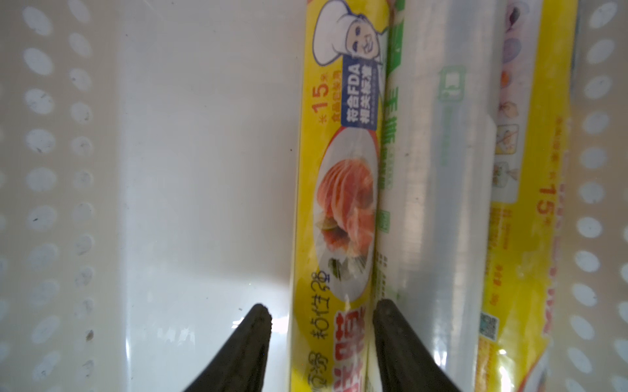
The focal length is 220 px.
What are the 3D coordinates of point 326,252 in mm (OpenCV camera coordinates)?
(4, 23, 93)

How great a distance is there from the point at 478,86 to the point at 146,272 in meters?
0.185

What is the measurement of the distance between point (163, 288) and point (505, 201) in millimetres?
183

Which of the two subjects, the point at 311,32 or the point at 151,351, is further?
the point at 151,351

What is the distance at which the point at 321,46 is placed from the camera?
0.093m

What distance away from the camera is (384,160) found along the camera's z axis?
0.334ft

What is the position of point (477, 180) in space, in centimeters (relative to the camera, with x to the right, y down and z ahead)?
(6.6, -0.5, 9.1)

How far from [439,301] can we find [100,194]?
0.580 ft

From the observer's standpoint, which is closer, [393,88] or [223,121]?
[393,88]

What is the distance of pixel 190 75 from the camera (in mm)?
122

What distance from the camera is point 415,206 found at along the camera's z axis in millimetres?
95

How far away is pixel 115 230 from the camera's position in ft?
0.398

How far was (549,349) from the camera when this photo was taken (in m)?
0.102

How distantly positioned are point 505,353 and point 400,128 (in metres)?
0.108

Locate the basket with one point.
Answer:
(51, 170)

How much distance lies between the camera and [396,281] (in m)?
0.098

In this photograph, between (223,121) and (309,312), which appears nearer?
(309,312)

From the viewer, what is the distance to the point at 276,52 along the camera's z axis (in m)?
0.125
